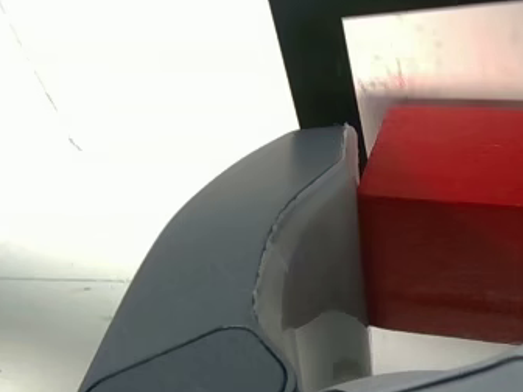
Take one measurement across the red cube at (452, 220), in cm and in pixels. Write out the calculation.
Actual span: about 5.3 cm
Edge pixels: (439, 335), (466, 107)
Span in pixels = sqrt((466 - 439)^2 + (335 - 107)^2) = 230 px
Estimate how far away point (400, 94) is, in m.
0.16
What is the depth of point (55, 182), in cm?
20.6
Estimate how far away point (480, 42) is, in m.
0.15
